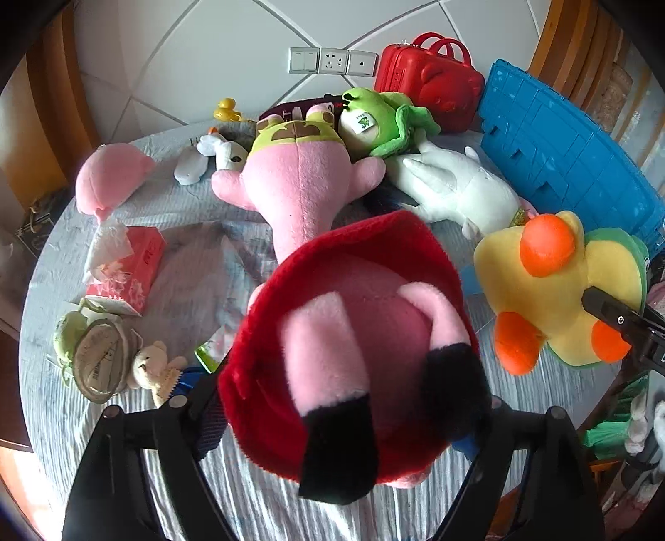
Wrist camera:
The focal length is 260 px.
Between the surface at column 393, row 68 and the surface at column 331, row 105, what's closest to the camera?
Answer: The surface at column 331, row 105
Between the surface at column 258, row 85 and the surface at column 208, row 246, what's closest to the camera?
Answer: The surface at column 208, row 246
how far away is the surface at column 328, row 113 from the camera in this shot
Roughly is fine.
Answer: 338 mm
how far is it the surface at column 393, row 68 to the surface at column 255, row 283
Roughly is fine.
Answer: 570 mm
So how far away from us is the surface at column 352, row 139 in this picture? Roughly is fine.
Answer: 349 mm
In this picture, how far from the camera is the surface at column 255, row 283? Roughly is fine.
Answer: 305 mm
